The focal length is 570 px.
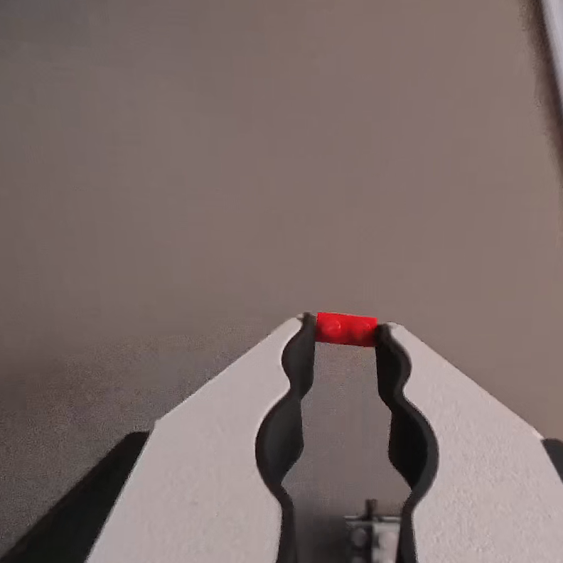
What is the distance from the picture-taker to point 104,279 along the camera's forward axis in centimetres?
19.1

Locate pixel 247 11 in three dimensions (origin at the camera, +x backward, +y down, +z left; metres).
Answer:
(-0.203, -0.082, 0.007)

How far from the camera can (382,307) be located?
0.18 m

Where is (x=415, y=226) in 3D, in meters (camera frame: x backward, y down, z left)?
(-0.187, -0.016, -0.045)

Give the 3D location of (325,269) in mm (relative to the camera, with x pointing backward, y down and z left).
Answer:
(-186, -1, -16)

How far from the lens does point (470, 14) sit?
19.8 cm

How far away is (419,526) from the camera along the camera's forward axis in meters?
0.07

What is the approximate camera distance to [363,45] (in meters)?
0.20

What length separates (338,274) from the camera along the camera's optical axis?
0.19m

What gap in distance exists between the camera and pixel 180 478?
3.35 inches

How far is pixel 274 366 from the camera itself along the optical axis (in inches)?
4.46

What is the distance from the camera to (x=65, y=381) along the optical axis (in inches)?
7.32
